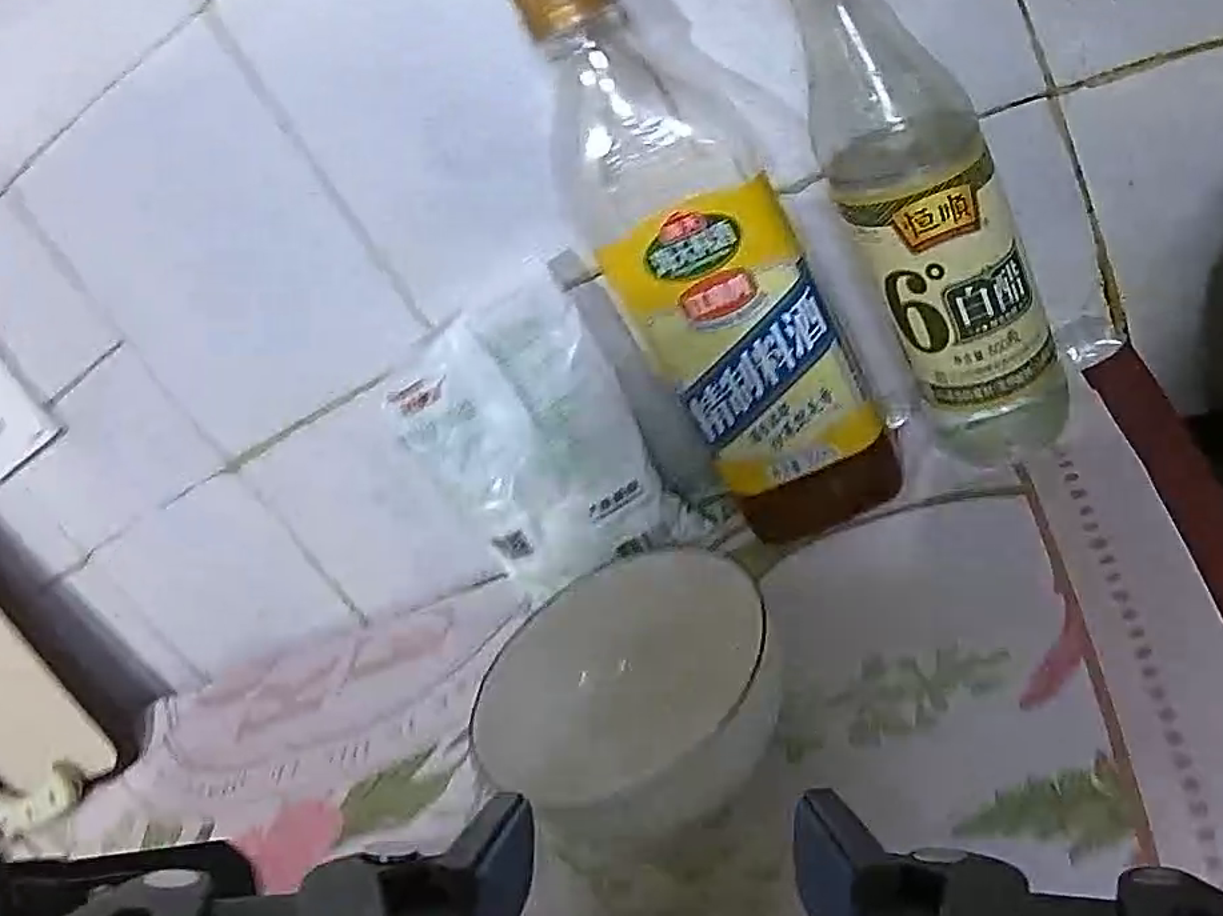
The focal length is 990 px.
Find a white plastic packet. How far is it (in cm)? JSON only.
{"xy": [508, 404], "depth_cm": 44.1}
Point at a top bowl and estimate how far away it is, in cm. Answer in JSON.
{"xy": [626, 706], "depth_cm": 36.8}
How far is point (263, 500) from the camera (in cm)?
52.4
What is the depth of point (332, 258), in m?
0.427
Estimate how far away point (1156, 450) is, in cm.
36.8
